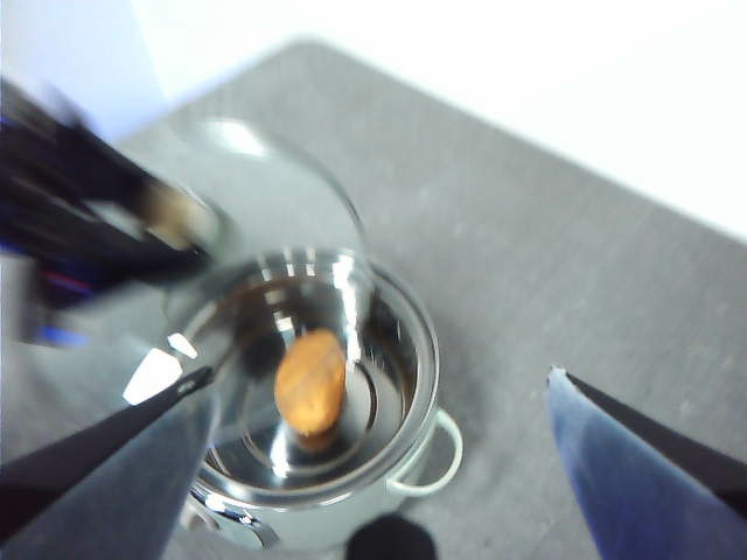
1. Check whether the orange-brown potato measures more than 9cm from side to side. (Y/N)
N.
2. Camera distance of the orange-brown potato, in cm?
46.4cm.
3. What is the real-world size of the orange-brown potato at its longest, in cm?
9.2cm.
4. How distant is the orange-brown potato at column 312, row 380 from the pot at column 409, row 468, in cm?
11.6cm.
